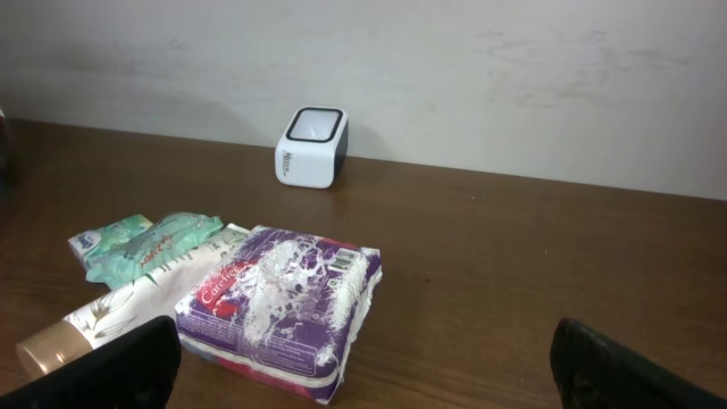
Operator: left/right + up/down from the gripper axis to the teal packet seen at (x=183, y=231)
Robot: 178 mm to the left and 106 mm down
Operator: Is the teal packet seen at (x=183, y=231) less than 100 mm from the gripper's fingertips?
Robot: Nope
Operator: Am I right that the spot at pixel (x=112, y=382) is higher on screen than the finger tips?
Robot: Nope
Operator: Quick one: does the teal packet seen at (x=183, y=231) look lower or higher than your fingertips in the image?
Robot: Higher
